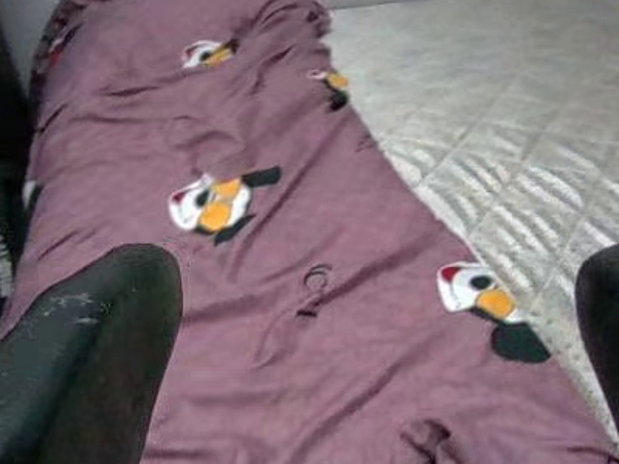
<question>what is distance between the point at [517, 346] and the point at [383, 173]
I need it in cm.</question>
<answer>Roughly 29.9 cm</answer>
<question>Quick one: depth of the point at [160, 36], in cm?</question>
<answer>Roughly 106.0 cm</answer>
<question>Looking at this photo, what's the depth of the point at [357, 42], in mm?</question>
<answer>Roughly 1176 mm</answer>
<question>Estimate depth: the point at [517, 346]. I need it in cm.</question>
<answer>Roughly 51.1 cm</answer>
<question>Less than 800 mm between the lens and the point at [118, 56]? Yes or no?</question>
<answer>No</answer>
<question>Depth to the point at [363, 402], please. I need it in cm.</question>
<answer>Roughly 47.3 cm</answer>
